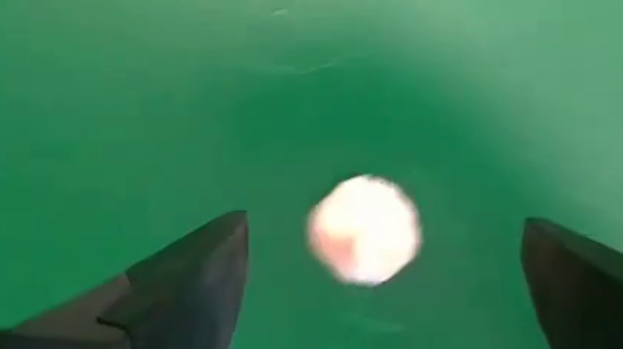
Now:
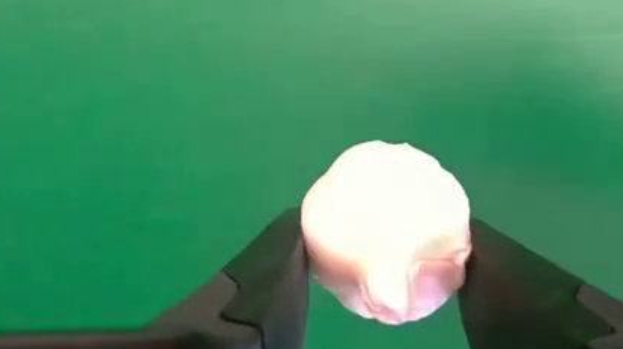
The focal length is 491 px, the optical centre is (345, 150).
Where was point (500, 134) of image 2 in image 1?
[222, 160]
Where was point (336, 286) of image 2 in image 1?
moved
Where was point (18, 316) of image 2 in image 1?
out of view
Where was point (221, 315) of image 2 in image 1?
on the gripper
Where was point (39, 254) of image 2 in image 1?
out of view
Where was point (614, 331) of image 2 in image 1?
on the gripper
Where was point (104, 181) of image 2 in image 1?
out of view
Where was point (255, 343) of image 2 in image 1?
on the gripper
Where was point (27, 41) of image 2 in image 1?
out of view
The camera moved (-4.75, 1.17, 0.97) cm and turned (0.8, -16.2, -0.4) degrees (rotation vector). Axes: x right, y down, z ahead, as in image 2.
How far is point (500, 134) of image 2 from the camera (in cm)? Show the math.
In image 1: (222, 160)
Lens distortion: small
Corrected for the turn = (222, 160) rotated by (-0.8, 16.2, 0.4) degrees = (363, 166)
Disparity in x = 363 - 500 = -137 px
Pixels from centre = 363 - 345 = 18 px
Depth = (focal length * move right - pixels from centre * move ahead) / disparity = (491 * (-4.75) - 18 * 0.97) / (-137) = (-2332.25 - 17.46) / (-137) = -2349.71 / (-137) = 17.2 cm
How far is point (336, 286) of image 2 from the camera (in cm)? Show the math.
In image 1: it moved, so can't triangulate
Estimated depth: about 9.8 cm
